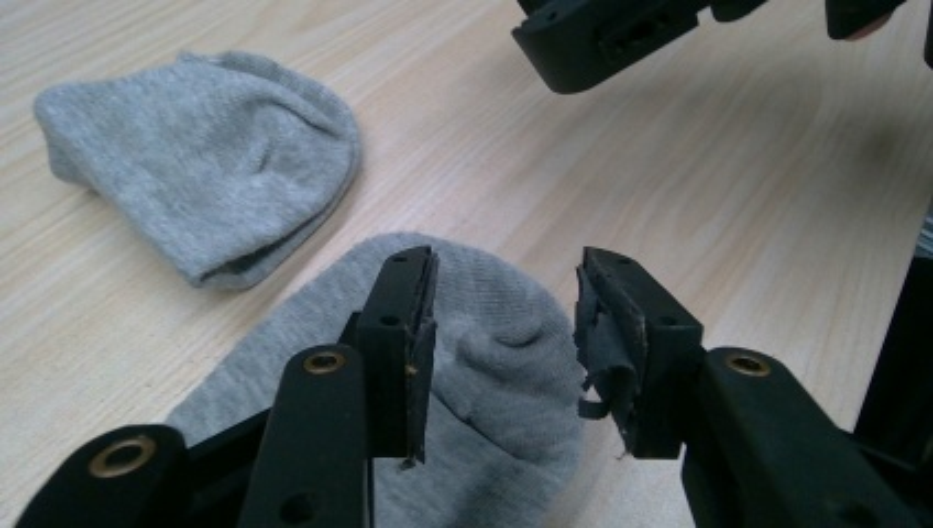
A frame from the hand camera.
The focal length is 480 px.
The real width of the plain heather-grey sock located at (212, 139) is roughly 7.6 centimetres.
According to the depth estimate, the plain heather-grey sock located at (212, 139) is 14.7 centimetres from the camera.
